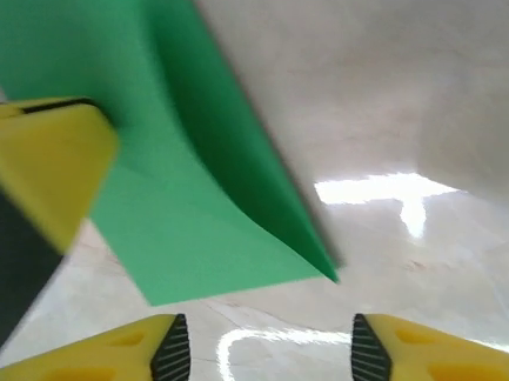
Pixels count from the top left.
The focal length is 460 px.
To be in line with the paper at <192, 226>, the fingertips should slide 26mm to the left.
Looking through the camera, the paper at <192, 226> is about 157mm away.
